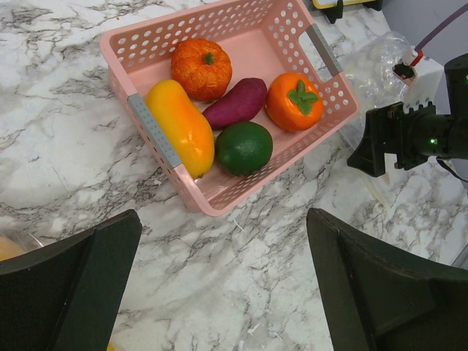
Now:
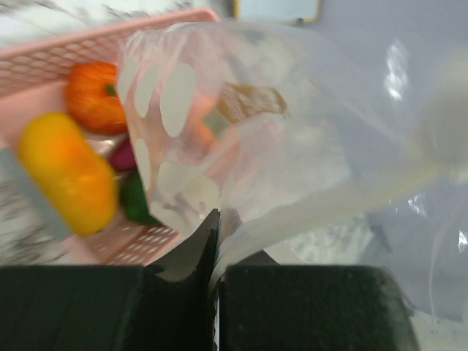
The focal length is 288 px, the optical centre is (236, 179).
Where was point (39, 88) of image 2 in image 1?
[154, 65]
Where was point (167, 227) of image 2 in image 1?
[255, 176]
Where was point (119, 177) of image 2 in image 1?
[214, 134]
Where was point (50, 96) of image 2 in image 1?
[161, 71]
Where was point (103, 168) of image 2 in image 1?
[203, 120]
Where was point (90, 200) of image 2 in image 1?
[194, 144]
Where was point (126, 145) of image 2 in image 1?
[220, 107]
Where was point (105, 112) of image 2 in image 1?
[204, 76]
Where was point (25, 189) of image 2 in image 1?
[151, 124]
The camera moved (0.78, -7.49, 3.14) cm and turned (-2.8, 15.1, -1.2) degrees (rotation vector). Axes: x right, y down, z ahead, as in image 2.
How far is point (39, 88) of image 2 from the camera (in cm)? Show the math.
In image 1: (154, 65)
Lens distortion: small
Corrected for the turn = (154, 65) rotated by (2.8, -15.1, 1.2) degrees = (63, 30)
Shift in y = 30 - 88 = -58 px
Pixels from centre = 30 - 179 = -149 px
Depth = (focal length * move down - pixels from centre * move ahead) / shift = (288 * (-7.49) - (-149) * 3.14) / (-58) = (-2157.12 - (-467.86)) / (-58) = -1689.26 / (-58) = 29.1 cm
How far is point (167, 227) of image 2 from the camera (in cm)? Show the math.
In image 1: (255, 176)
Lens distortion: small
Corrected for the turn = (255, 176) rotated by (2.8, -15.1, 1.2) degrees = (178, 161)
Shift in y = 161 - 227 = -66 px
Pixels from centre = 161 - 179 = -18 px
Depth = (focal length * move down - pixels from centre * move ahead) / shift = (288 * (-7.49) - (-18) * 3.14) / (-66) = (-2157.12 - (-56.52)) / (-66) = -2100.6 / (-66) = 31.8 cm
